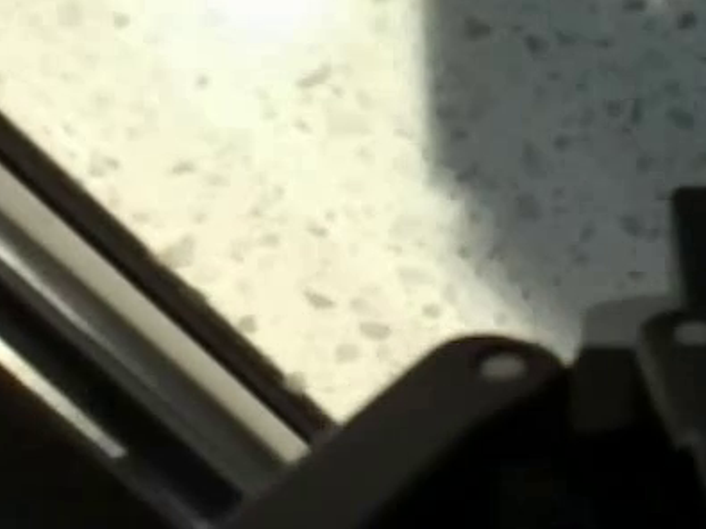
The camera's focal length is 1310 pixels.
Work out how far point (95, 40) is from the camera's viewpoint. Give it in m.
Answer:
The camera is 0.170 metres from point (95, 40).
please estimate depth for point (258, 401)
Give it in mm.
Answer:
I'd estimate 185 millimetres.
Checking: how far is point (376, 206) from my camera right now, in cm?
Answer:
About 17.6 centimetres.
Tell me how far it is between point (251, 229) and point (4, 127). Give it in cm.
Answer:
approx 3.3 centimetres
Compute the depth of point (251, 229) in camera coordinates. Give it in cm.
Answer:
18.0 centimetres or so.
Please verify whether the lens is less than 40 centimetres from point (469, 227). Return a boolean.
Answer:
true
